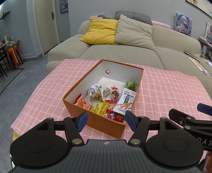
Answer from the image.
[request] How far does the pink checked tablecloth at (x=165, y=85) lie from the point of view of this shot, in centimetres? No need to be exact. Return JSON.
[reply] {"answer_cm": 51}
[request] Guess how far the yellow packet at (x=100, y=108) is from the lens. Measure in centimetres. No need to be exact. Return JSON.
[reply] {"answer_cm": 36}
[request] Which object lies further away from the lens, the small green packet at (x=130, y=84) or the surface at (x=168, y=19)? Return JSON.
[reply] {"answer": "surface at (x=168, y=19)"}
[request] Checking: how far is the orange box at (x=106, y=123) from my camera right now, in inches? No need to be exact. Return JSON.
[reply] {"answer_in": 11}
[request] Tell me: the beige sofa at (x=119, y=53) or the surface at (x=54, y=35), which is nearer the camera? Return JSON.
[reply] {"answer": "beige sofa at (x=119, y=53)"}
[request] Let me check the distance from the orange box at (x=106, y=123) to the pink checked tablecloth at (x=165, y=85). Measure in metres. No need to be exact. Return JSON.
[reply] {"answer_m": 0.44}
